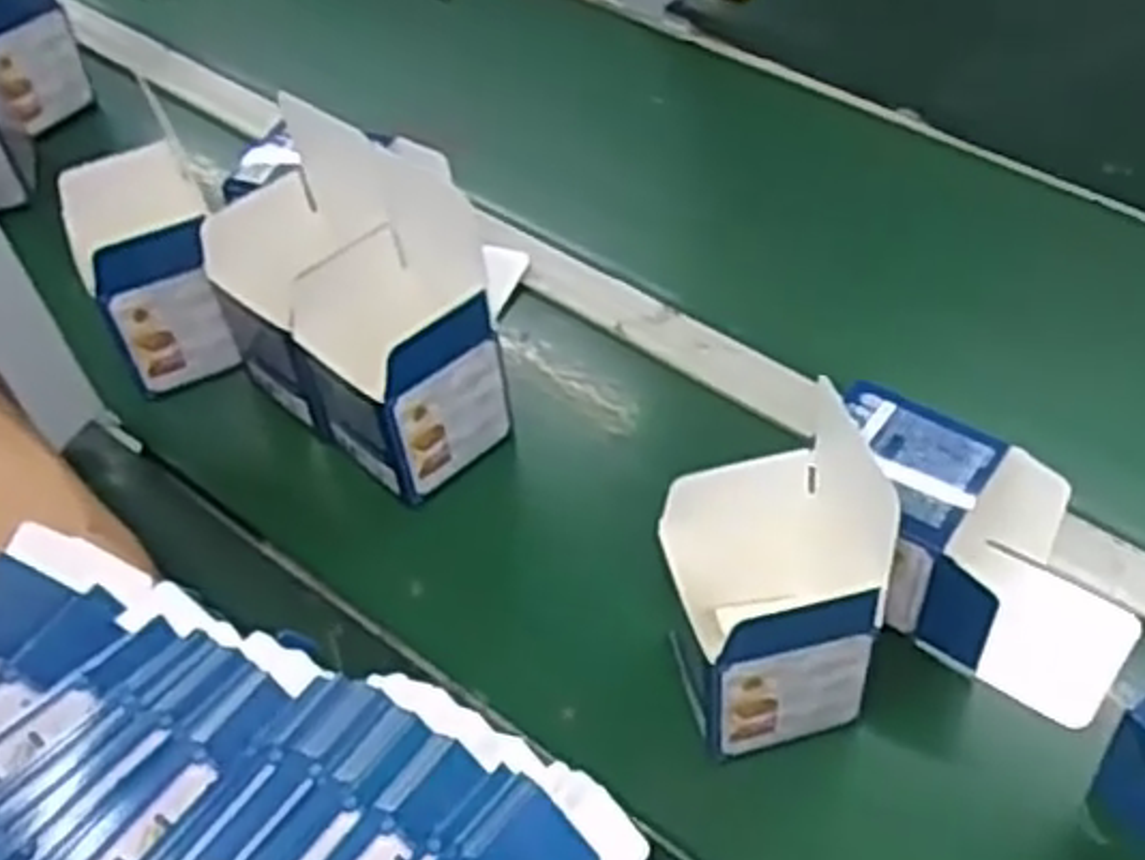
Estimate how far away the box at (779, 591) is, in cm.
62.0
